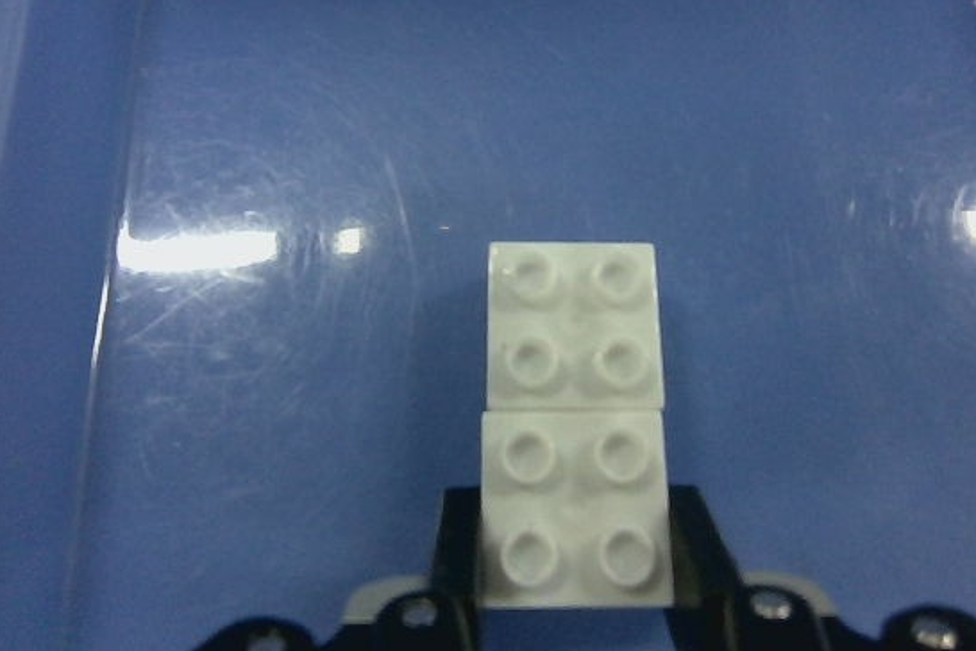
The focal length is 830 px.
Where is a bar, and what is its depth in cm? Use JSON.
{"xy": [574, 410], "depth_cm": 14.7}
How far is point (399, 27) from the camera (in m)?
0.20
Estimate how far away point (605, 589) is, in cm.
13.6
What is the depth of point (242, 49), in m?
0.20
